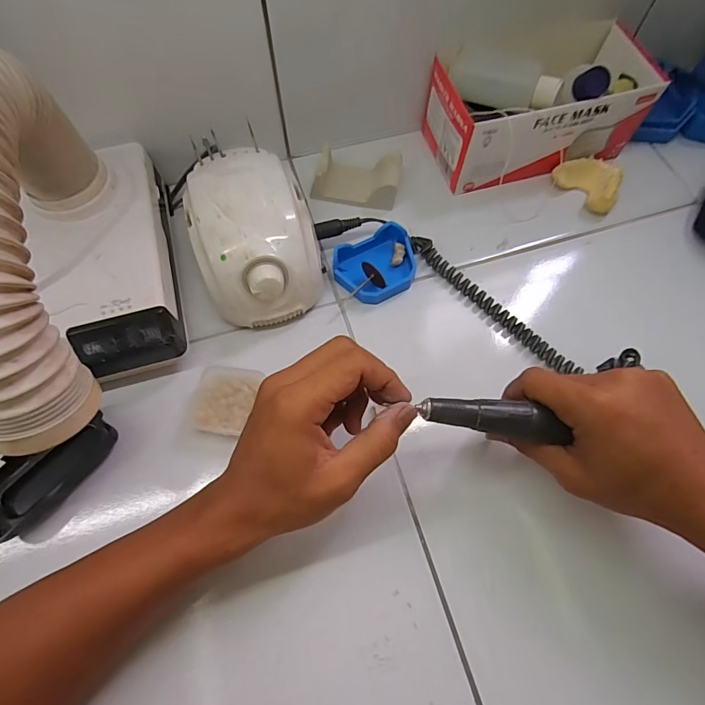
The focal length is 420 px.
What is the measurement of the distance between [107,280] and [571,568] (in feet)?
1.38

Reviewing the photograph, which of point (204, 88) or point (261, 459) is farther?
point (204, 88)

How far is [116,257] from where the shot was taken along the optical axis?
344mm

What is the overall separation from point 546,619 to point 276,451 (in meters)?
0.24

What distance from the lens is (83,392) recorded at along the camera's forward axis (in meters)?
0.25

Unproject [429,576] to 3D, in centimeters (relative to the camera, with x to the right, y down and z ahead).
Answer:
(5.7, 16.6, 31.4)

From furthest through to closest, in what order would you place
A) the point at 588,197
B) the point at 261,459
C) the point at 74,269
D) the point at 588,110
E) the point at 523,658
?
the point at 588,197 → the point at 588,110 → the point at 74,269 → the point at 523,658 → the point at 261,459

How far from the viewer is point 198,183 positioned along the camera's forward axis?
36.0 cm

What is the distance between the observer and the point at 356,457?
0.843 feet

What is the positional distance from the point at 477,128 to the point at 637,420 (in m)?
0.29

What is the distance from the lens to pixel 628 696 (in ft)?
0.94

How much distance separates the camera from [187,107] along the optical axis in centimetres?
42.7

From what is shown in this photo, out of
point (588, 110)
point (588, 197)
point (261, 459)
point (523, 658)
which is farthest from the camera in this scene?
point (588, 197)

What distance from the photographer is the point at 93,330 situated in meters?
0.32

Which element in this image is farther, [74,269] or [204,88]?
[204,88]

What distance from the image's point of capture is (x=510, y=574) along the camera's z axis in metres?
0.32

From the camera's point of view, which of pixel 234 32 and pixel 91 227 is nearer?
pixel 91 227

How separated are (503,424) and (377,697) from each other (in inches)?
7.99

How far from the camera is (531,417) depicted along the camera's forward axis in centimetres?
28.1

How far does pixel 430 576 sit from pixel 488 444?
0.11 metres

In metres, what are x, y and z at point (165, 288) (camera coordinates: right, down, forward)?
(-0.152, -0.052, 0.346)

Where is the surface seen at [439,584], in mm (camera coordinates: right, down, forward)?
(64, 171, 312)

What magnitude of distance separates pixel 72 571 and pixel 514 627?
0.30m
